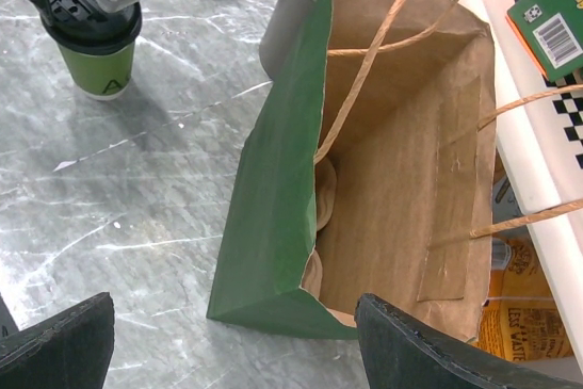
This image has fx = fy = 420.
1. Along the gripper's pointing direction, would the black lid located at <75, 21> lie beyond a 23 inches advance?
No
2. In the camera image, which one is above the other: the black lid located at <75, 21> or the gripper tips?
The black lid located at <75, 21>
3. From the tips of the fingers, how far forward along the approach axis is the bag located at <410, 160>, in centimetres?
19.4 centimetres
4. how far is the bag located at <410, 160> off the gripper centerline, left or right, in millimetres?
134 millimetres to the right
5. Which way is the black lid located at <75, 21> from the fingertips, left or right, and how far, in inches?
5.9 inches to the left
